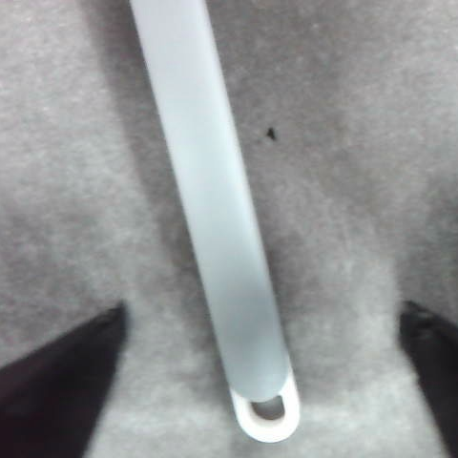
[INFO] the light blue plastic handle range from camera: 0.116 m.
